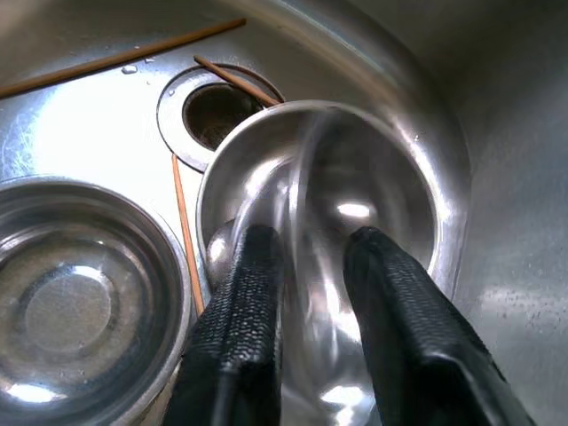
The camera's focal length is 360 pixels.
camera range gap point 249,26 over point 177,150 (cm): 4.5
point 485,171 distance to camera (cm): 26.1
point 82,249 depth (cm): 22.1
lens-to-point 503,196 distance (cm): 24.3
